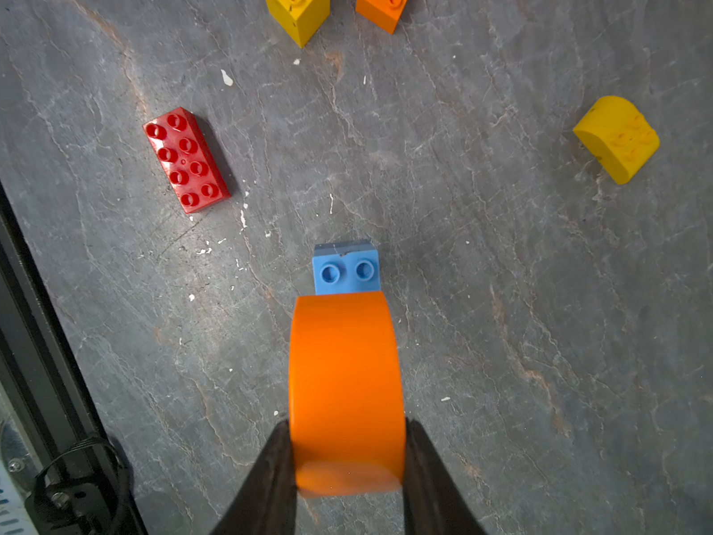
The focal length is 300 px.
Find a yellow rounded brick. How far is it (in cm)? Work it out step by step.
Pixel: (613, 130)
Opposite edges: (592, 106), (642, 164)
Size in the image = √((642 - 592)² + (164 - 106)²) = 77 px
Real size ≈ 5.9 cm
Depth = focal length × real size / size in the image = 300 × 5.9 / 77 = 23.0 cm
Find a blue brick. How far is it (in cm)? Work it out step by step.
Pixel: (346, 272)
Opposite edges: (313, 269), (379, 264)
Size in the image = √((379 - 313)² + (269 - 264)²) = 66 px
Real size ≈ 3.1 cm
Depth = focal length × real size / size in the image = 300 × 3.1 / 66 = 14.1 cm
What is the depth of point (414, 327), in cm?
27.5
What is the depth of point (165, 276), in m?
0.25
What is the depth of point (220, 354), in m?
0.27
